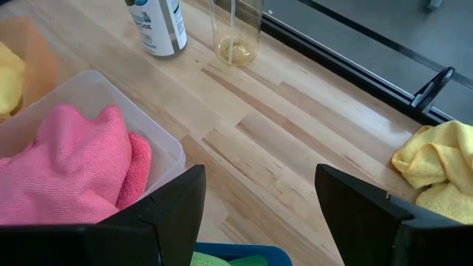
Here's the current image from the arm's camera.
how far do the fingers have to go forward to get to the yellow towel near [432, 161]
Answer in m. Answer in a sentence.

Counting only the direction the gripper points, the yellow towel near [432, 161] is ahead of the jaw tips by 0.175 m.

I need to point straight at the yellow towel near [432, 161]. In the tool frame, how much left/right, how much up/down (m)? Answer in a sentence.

To center the yellow towel near [432, 161] on the tool axis, the gripper moves 0.232 m to the right and 0.083 m down.

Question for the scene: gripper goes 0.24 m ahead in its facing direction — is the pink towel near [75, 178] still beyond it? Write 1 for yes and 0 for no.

0

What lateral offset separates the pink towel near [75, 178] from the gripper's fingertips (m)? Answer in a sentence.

The lateral move that lines the hand up with the pink towel near [75, 178] is 0.169 m to the left.

